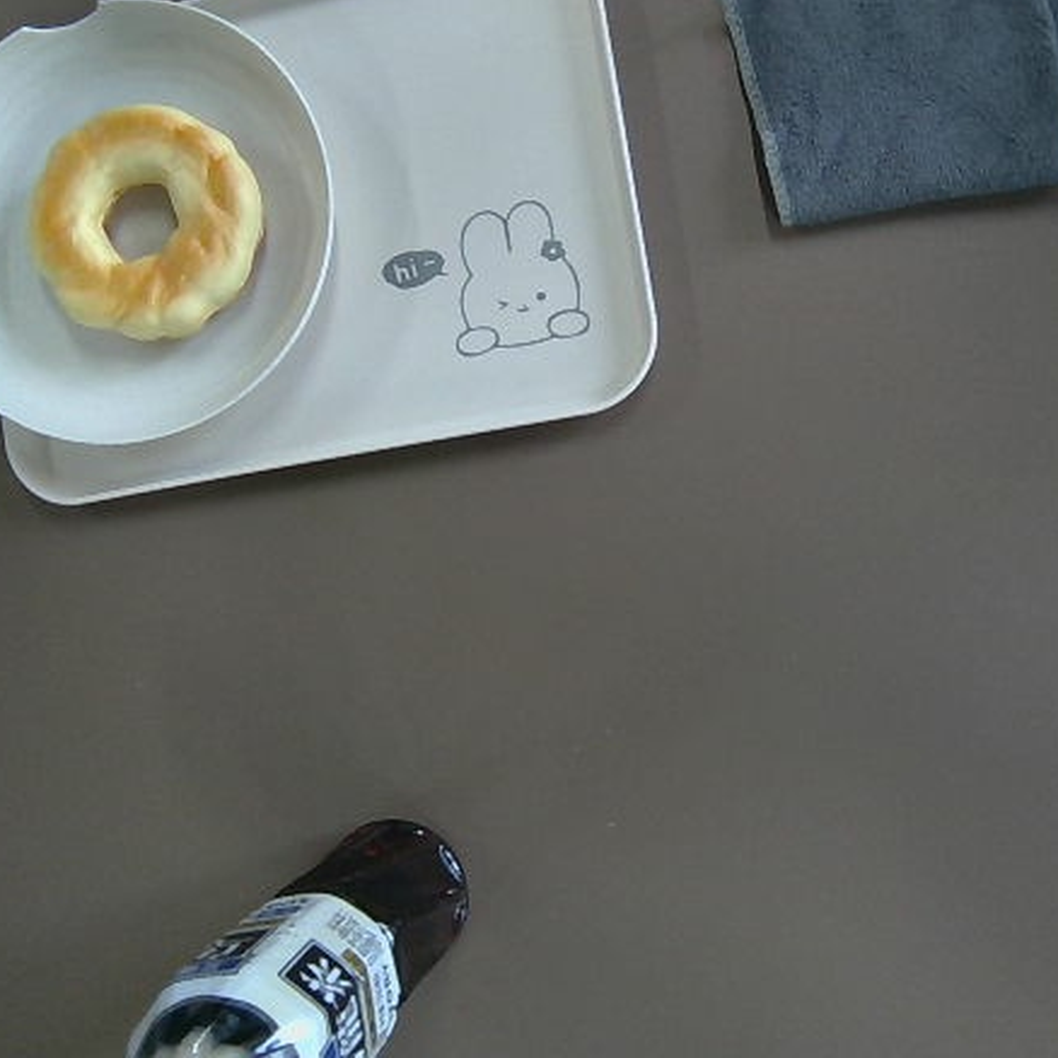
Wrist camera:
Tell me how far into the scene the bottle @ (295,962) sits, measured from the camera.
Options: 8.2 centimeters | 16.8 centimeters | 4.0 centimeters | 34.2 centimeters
34.2 centimeters
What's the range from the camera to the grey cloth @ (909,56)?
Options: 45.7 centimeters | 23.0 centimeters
45.7 centimeters
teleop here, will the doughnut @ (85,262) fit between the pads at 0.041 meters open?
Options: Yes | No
No
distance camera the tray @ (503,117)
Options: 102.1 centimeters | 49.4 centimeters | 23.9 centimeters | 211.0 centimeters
49.4 centimeters
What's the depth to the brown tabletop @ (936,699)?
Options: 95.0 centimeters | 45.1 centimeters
45.1 centimeters
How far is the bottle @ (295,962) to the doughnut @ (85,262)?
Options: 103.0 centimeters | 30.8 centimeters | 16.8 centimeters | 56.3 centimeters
30.8 centimeters
